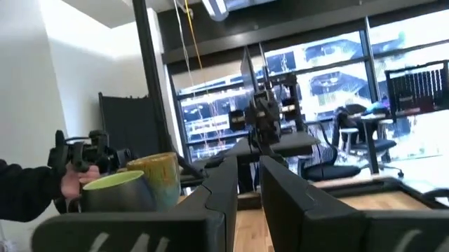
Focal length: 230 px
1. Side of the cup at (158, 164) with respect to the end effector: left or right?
left
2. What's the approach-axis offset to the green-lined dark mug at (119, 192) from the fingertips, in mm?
161 mm
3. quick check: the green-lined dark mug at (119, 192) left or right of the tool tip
left
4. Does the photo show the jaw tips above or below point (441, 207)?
above
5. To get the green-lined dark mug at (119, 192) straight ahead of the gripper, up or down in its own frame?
down
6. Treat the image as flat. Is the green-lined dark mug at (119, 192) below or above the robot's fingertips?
below
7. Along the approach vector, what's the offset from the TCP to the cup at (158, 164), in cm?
28.9 cm
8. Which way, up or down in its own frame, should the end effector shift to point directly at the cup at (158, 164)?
down
